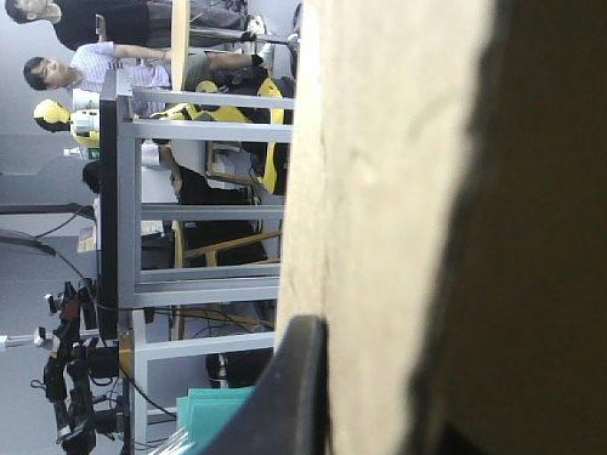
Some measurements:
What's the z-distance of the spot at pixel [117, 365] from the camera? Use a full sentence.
The spot at pixel [117, 365] lies at roughly 280.5 cm from the camera.
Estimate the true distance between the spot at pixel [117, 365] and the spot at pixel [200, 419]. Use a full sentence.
The Euclidean distance from the spot at pixel [117, 365] to the spot at pixel [200, 419] measures 49.0 cm.
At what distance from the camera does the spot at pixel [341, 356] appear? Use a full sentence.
The camera is separated from the spot at pixel [341, 356] by 9.6 cm.
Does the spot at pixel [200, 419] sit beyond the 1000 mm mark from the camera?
Yes
